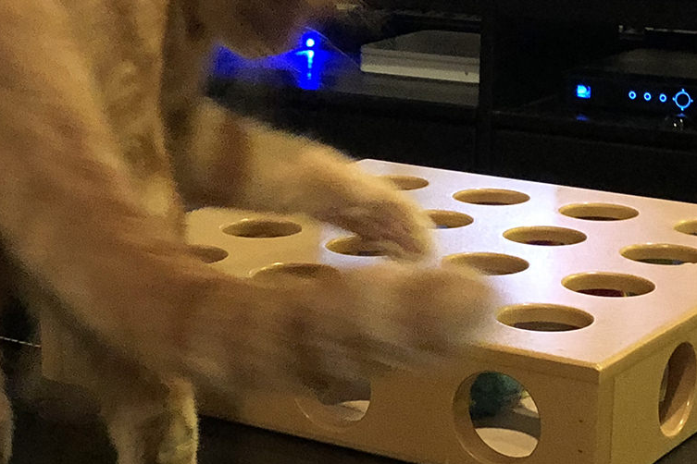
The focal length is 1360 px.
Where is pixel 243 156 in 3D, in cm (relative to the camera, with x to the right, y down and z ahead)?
(-6, -4, 73)

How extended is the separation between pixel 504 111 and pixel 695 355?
1.57 m

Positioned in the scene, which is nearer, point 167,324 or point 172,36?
point 167,324

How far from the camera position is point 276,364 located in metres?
0.48

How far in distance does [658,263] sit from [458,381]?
257mm

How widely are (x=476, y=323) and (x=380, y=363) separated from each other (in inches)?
1.4

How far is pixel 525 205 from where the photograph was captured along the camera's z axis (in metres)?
1.13

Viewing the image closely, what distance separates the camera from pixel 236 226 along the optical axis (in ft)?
3.49

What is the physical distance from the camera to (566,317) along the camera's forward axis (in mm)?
895

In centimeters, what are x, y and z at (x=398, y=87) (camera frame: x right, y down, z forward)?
(9, -27, 256)

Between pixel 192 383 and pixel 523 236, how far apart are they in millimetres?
608

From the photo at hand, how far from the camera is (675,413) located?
90 cm

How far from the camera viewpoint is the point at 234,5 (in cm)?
64

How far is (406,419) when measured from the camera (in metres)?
0.87

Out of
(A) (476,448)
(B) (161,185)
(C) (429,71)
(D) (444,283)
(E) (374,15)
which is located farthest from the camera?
(C) (429,71)

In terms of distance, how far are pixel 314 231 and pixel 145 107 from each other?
0.45 meters

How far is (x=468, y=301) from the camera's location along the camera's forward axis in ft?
1.51

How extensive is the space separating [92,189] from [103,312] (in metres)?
0.05

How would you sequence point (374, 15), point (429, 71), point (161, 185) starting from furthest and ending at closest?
point (429, 71)
point (374, 15)
point (161, 185)

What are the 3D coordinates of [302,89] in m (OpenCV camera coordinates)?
(-0.09, -0.27, 2.59)

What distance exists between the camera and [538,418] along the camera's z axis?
94 centimetres

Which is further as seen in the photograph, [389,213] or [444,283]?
[389,213]
